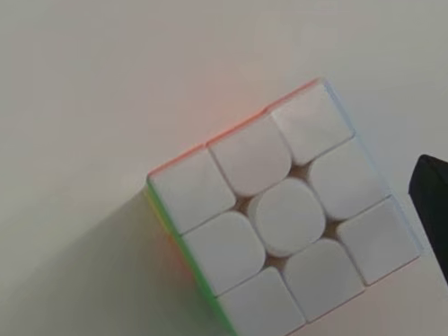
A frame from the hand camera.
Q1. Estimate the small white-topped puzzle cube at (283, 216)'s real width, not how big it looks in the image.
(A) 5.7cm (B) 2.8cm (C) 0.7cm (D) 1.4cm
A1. A

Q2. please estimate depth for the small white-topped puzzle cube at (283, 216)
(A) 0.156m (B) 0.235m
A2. A

